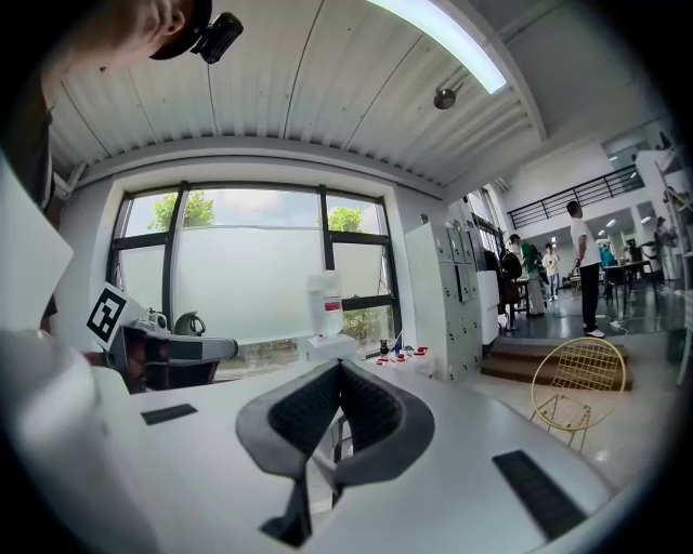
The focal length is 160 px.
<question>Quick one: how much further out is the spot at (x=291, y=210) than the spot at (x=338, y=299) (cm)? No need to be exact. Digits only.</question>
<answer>57</answer>
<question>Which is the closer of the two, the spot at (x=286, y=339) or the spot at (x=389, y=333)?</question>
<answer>spot at (x=286, y=339)</answer>
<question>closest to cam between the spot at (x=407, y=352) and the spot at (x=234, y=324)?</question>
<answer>spot at (x=234, y=324)</answer>
